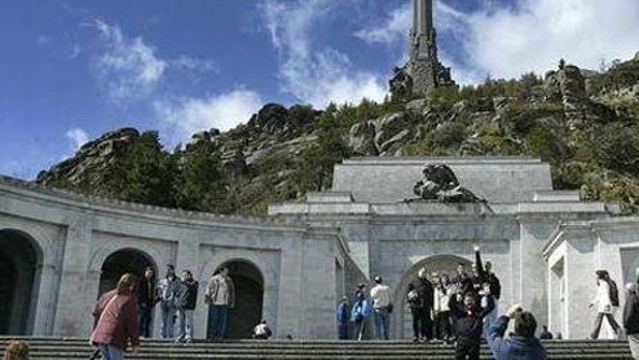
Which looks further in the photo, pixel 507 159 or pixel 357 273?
pixel 507 159

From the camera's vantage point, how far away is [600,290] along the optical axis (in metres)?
15.1

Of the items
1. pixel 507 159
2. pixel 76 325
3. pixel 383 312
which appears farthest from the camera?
pixel 507 159

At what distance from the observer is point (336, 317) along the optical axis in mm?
25749

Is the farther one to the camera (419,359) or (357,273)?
(357,273)

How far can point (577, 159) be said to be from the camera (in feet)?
194

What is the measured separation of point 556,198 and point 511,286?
4369 millimetres

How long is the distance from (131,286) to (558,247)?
20.0 m

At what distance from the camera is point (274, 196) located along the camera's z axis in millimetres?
55928

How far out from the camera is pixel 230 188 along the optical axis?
189ft

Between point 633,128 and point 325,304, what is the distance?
165ft

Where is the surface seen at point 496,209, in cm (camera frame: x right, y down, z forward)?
(717, 119, 2935)

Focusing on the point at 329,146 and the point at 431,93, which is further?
the point at 431,93

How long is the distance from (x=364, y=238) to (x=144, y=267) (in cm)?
818

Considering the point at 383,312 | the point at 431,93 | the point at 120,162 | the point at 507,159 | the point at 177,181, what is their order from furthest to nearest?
1. the point at 431,93
2. the point at 120,162
3. the point at 177,181
4. the point at 507,159
5. the point at 383,312

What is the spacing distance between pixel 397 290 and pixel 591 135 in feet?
136

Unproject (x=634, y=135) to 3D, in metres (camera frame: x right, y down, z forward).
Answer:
(28.07, -3.99, 63.14)

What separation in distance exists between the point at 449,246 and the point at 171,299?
44.6 feet

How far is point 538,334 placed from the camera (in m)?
23.5

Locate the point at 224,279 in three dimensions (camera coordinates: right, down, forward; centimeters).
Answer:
(-215, 228, 1729)

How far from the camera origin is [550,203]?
28.6 meters

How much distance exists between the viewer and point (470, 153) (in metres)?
57.3

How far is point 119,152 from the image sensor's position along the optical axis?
222ft
